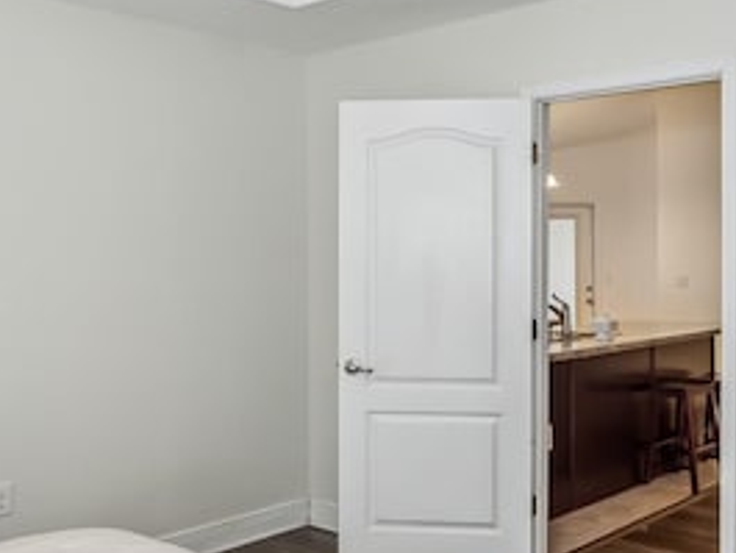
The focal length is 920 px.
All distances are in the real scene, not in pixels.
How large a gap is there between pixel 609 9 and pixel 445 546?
228 centimetres

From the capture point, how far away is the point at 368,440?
3972 millimetres

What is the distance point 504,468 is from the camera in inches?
149

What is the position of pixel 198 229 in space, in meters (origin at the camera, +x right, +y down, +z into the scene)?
(-0.76, -0.22, 4.26)

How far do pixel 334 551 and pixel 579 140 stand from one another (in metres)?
4.25

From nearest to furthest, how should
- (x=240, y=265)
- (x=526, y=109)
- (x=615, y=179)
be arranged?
(x=526, y=109) < (x=240, y=265) < (x=615, y=179)

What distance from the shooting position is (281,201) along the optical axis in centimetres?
461

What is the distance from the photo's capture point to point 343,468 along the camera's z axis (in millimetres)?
3995

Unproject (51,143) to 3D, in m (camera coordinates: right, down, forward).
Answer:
(-1.26, -0.54, 3.78)

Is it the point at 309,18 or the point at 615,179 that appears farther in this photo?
the point at 615,179

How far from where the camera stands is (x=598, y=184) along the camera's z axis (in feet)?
24.3

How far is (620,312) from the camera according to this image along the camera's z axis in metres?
7.34

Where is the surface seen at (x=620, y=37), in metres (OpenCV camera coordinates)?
(0.98, -0.93, 3.45)

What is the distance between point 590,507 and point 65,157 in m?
3.10

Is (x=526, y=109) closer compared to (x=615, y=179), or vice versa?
(x=526, y=109)

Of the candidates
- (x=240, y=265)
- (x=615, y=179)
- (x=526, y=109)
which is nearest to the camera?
(x=526, y=109)

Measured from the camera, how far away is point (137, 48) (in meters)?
4.02

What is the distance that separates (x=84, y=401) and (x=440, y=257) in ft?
5.19

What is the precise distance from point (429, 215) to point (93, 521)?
1880mm

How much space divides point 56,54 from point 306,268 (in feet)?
5.21

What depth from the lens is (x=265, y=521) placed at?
4.54 m

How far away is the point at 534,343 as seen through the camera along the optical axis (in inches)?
147

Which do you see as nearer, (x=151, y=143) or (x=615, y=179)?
(x=151, y=143)
